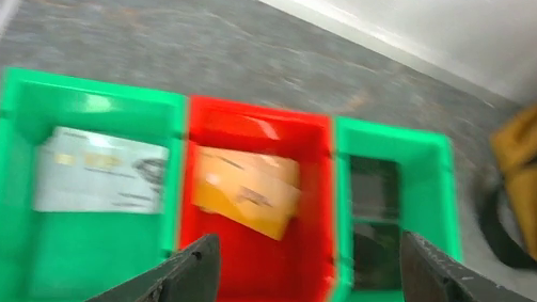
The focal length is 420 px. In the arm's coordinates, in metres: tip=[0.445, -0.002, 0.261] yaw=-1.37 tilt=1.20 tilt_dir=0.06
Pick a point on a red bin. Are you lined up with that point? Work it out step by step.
Red bin: pixel (271, 274)
Going straight down, the gripper lands at: (215, 292)
Gap right in the picture ≈ 0.049 m
Gap up in the picture ≈ 0.018 m
Picture right, in the arm's axes = (cos(yaw), sin(yaw)) = (cos(-1.37), sin(-1.37)) = (0.199, -0.980)
Picture up, in the arm's axes = (-sin(yaw), cos(yaw)) = (0.980, 0.199)
Move = gap right × picture right + gap up × picture up = 0.049 × (0.199, -0.980) + 0.018 × (0.980, 0.199) = (0.027, -0.044) m
Target = tip + move = (0.445, -0.002) + (0.027, -0.044) = (0.472, -0.046) m
Length of the move = √(0.027² + (-0.044)²) = 0.052 m
Lined up (within 0.02 m)? 0.052 ≥ 0.02, so no
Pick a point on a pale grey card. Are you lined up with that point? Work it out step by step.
Pale grey card: pixel (100, 170)
Going straight down, the gripper lands at: (215, 292)
Gap right in the picture ≈ -0.104 m
Gap up in the picture ≈ 0.094 m
Picture right, in the arm's axes = (cos(yaw), sin(yaw)) = (cos(-1.37), sin(-1.37)) = (0.199, -0.980)
Picture up, in the arm's axes = (-sin(yaw), cos(yaw)) = (0.980, 0.199)
Move = gap right × picture right + gap up × picture up = -0.104 × (0.199, -0.980) + 0.094 × (0.980, 0.199) = (0.071, 0.121) m
Target = tip + move = (0.445, -0.002) + (0.071, 0.121) = (0.516, 0.119) m
Length of the move = √(0.071² + 0.121²) = 0.140 m
Lined up (within 0.02 m)? 0.140 ≥ 0.02, so no
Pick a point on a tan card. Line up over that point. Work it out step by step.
Tan card: pixel (247, 191)
Going straight down, the gripper lands at: (215, 292)
Gap right in the picture ≈ 0.019 m
Gap up in the picture ≈ 0.090 m
Picture right, in the arm's axes = (cos(yaw), sin(yaw)) = (cos(-1.37), sin(-1.37)) = (0.199, -0.980)
Picture up, in the arm's axes = (-sin(yaw), cos(yaw)) = (0.980, 0.199)
Move = gap right × picture right + gap up × picture up = 0.019 × (0.199, -0.980) + 0.090 × (0.980, 0.199) = (0.092, -0.001) m
Target = tip + move = (0.445, -0.002) + (0.092, -0.001) = (0.537, -0.003) m
Length of the move = √(0.092² + (-0.001)²) = 0.092 m
Already lined up (within 0.02 m)? 0.092 ≥ 0.02, so no
